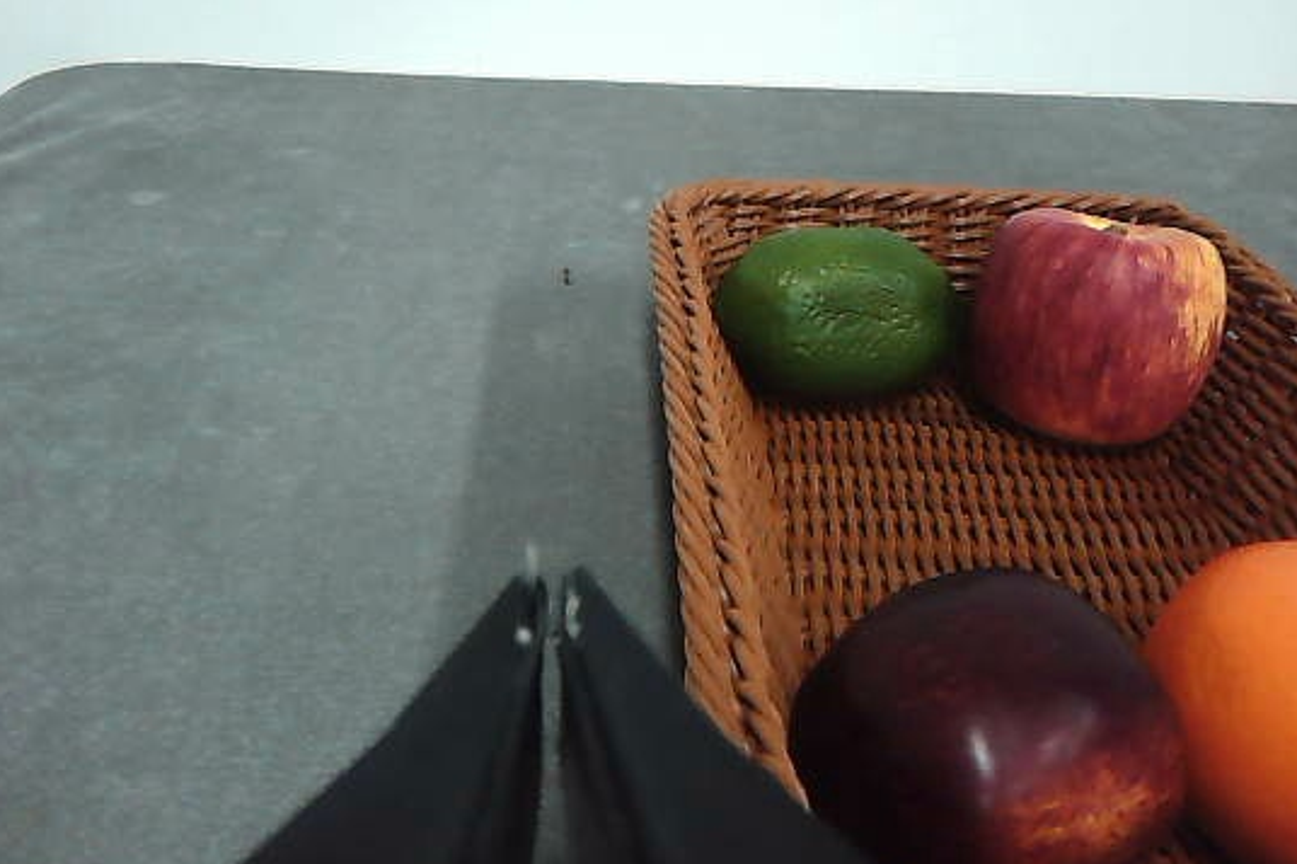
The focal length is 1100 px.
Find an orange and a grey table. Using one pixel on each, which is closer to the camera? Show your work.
Orange: pixel (1235, 705), depth ≈ 20.7 cm
Grey table: pixel (189, 439), depth ≈ 36.7 cm
Comparison: 20.7 < 36.7
Closer to the camera: orange
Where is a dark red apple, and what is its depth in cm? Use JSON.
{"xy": [986, 729], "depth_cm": 19.0}
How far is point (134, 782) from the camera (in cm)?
25.0
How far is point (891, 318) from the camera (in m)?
0.347
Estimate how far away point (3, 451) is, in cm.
35.9
